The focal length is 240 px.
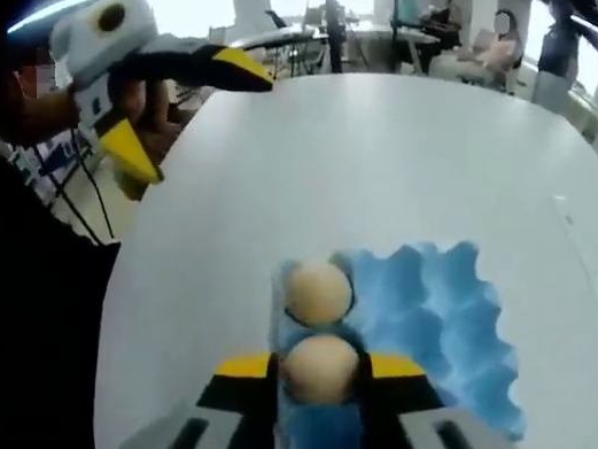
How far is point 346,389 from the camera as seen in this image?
0.298ft

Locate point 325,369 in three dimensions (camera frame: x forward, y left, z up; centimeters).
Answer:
(9.5, -1.1, -6.6)

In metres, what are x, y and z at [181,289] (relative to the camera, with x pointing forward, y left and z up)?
(0.197, 0.108, -0.058)

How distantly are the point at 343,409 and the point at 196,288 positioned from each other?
15.5 cm

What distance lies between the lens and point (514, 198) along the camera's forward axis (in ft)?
0.669

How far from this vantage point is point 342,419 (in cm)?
9.6

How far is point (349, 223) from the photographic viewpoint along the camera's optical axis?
0.214 metres

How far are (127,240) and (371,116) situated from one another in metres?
0.391

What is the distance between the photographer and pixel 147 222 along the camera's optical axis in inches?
10.48

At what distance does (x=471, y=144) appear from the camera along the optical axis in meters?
0.276

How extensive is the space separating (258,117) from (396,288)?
35.6cm

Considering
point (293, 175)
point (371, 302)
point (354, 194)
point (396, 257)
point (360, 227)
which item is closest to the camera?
point (371, 302)

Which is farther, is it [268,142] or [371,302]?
[268,142]

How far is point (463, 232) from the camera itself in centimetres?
18.8

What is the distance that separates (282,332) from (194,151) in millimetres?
330

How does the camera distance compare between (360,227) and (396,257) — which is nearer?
(396,257)

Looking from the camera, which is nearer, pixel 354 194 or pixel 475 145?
pixel 354 194

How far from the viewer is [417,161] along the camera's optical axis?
0.259 m

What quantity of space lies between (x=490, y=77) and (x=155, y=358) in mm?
2391

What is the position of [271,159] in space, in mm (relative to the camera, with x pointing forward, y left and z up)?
(296, 35, 83)

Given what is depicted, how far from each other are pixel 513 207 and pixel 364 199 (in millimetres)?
185

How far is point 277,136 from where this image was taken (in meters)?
0.333

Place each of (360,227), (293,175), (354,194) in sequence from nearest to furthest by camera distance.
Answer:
(360,227) < (354,194) < (293,175)
